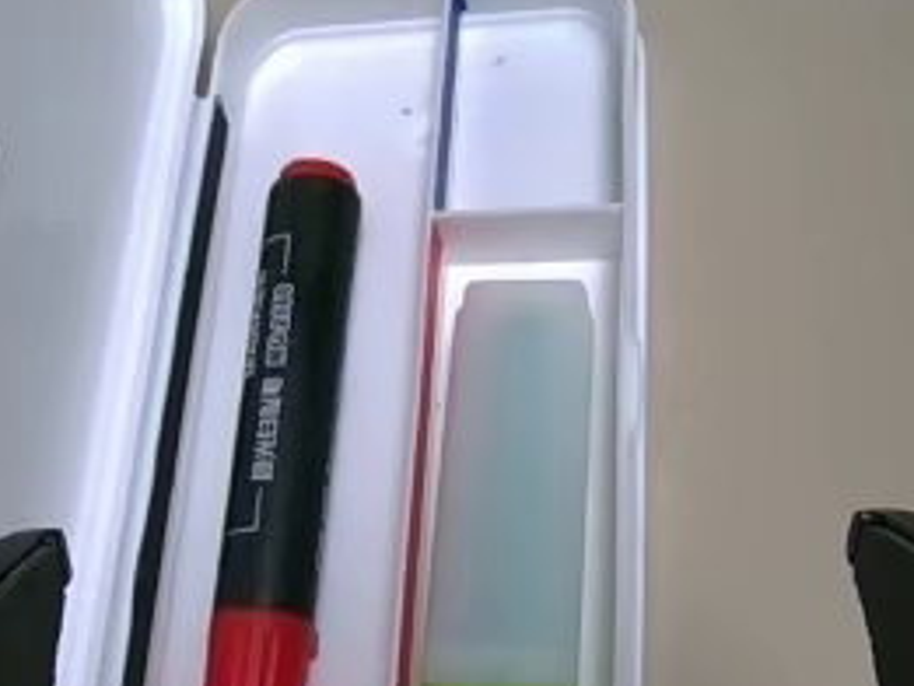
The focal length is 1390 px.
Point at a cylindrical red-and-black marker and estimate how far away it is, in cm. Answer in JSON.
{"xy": [299, 320], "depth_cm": 25.4}
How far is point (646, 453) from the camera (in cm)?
24.6
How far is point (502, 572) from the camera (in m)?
0.24
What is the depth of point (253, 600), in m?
0.23
